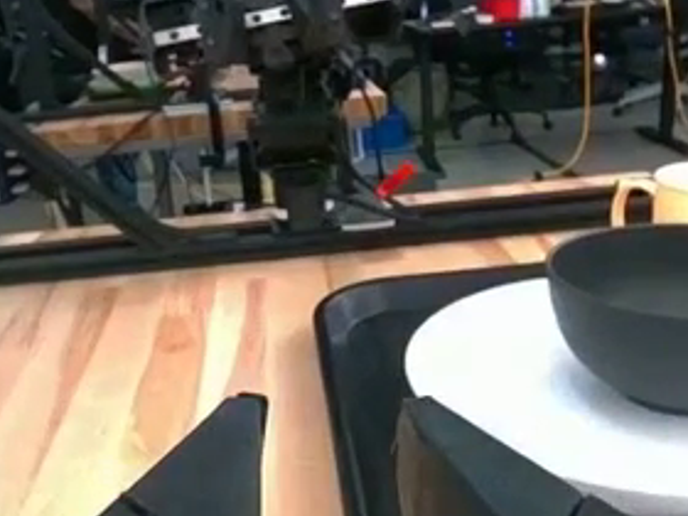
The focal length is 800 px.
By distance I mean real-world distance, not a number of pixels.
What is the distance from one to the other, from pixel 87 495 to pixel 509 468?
379 mm

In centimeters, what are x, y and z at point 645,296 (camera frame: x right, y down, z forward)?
(18.2, 2.4, 50.6)

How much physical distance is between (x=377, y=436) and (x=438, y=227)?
14.15 inches

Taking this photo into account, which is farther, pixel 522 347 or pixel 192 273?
pixel 192 273

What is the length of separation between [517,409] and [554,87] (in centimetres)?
437.0

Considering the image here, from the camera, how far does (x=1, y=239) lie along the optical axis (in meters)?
0.85

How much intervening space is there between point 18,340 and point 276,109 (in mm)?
295

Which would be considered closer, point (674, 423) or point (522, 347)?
point (674, 423)

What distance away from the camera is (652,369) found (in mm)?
414

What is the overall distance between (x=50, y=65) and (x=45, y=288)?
1.59 m

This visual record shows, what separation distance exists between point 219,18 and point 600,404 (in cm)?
34.8

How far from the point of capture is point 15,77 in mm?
2132

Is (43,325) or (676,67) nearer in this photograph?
(43,325)

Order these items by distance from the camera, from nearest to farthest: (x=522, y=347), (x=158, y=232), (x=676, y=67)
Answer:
(x=522, y=347) < (x=158, y=232) < (x=676, y=67)

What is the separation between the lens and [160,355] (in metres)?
0.58

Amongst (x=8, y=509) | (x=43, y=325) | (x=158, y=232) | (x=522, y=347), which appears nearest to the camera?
(x=8, y=509)

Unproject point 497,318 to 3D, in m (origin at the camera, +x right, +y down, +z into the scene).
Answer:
(0.103, 0.042, 0.556)

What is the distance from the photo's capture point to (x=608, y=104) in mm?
4698

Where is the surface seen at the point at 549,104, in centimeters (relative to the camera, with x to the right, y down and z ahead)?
(112.1, -84.3, 460.6)

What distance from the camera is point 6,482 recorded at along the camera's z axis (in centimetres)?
42.7

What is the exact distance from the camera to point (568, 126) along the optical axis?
4766 millimetres

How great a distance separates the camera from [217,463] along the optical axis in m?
0.08

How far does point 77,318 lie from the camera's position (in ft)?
2.17
